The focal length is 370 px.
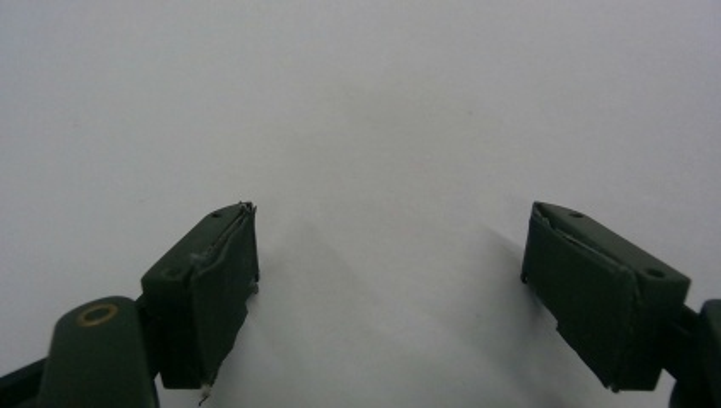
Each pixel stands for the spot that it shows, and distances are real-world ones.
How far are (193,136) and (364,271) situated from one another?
0.258 ft

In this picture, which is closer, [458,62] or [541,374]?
[541,374]

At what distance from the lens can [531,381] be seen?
0.10m

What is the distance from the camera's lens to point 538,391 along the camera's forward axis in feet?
0.32

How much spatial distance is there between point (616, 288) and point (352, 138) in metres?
0.09

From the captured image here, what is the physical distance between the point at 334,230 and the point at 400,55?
83 millimetres

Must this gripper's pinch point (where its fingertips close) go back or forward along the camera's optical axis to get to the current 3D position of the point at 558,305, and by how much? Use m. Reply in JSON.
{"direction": "back", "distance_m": 0.035}

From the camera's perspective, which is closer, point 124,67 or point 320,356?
point 320,356

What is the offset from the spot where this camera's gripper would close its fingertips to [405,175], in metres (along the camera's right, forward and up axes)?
(0.007, 0.013, 0.016)

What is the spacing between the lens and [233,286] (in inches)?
3.06

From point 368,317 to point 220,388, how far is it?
0.04 meters

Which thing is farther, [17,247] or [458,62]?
[458,62]

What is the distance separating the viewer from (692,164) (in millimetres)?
128

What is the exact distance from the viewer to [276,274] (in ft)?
0.36

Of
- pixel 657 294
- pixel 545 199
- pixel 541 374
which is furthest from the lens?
pixel 545 199

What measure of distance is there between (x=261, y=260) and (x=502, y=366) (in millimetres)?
74

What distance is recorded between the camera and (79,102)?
0.458 ft

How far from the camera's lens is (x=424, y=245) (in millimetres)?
114

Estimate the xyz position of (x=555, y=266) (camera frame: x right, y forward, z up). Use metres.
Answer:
(0.041, 0.078, -0.013)

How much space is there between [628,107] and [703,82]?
0.122 feet

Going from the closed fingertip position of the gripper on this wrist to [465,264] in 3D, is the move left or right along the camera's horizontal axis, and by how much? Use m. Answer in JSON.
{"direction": "right", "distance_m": 0.023}

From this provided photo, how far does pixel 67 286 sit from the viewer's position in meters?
0.11

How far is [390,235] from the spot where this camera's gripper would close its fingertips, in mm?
5

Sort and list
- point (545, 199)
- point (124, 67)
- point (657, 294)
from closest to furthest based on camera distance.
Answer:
point (657, 294), point (545, 199), point (124, 67)

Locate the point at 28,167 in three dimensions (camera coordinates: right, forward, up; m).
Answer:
(-0.114, 0.126, 0.012)

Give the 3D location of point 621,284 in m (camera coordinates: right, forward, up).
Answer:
(0.043, 0.060, -0.013)

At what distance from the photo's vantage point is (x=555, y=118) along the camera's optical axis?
0.14 metres
